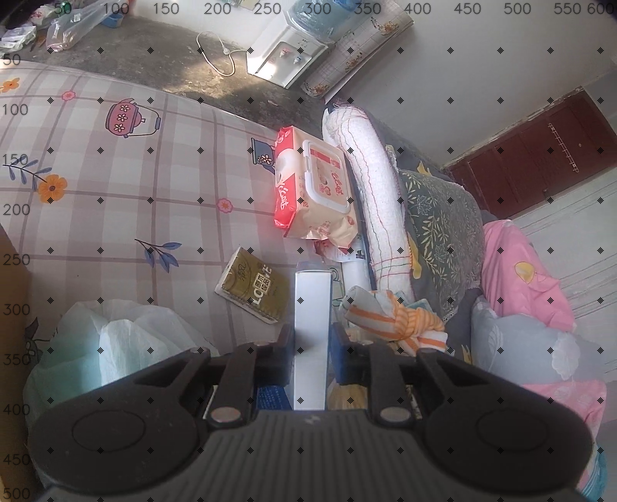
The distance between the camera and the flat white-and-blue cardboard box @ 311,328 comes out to 13.5 centimeters.
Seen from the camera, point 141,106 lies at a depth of 28.9 centimeters.
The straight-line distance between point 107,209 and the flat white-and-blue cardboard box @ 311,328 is 24.5 centimeters.
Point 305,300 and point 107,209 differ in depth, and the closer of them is point 305,300.
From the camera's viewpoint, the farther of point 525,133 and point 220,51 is point 525,133.
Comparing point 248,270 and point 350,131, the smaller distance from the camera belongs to point 248,270.
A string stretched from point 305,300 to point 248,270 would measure 16.7 centimeters.
